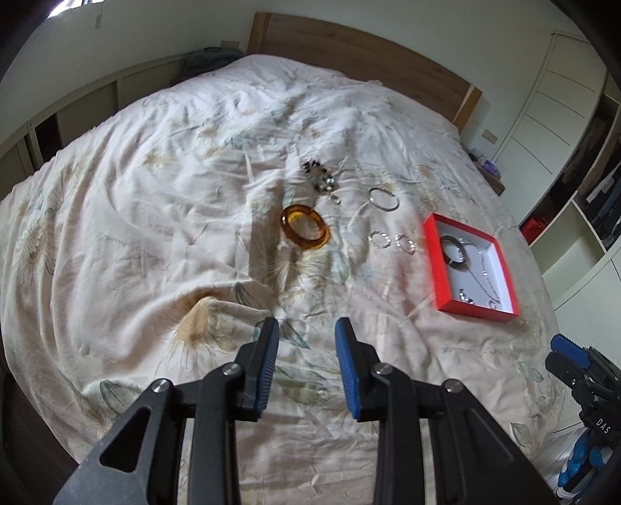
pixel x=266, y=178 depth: 39.7 centimeters
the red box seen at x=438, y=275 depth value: 36.4 centimeters
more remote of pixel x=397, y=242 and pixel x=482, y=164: pixel x=482, y=164
